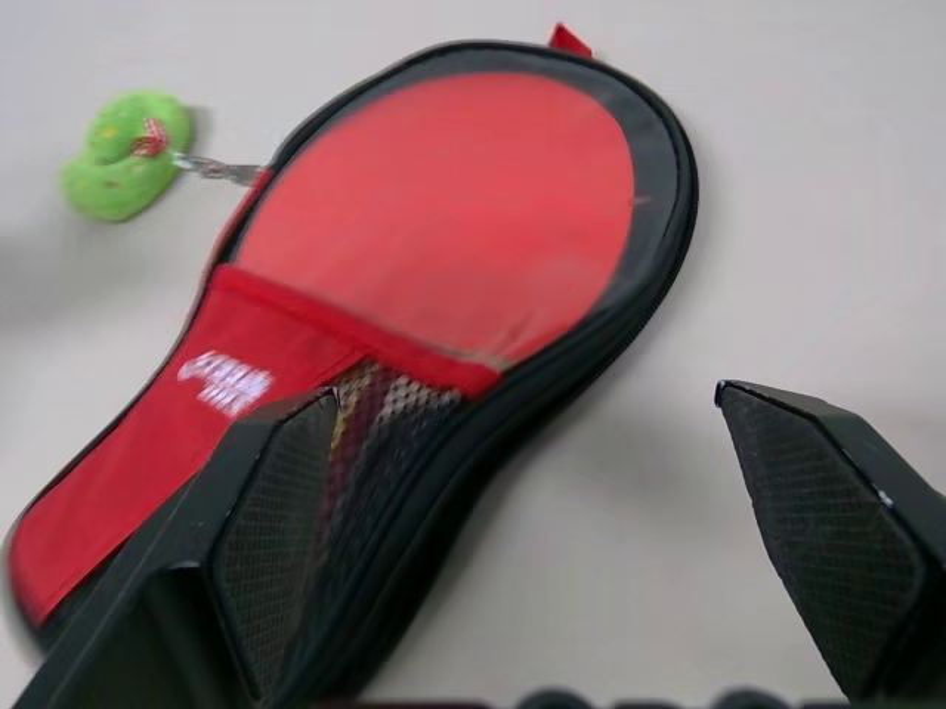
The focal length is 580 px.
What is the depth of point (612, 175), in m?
0.196
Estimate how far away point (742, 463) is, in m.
0.098
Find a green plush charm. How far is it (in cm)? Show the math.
Position in the image: (123, 170)
Endpoints: (92, 216), (168, 96)
Size in the image = sqrt((168 - 92)^2 + (216 - 96)^2) = 142 px
Real size ≈ 7.6 cm
Distance = focal length * real size / size in the image = 580 * 7.6 / 142 = 31.0 cm
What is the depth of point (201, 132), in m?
0.313
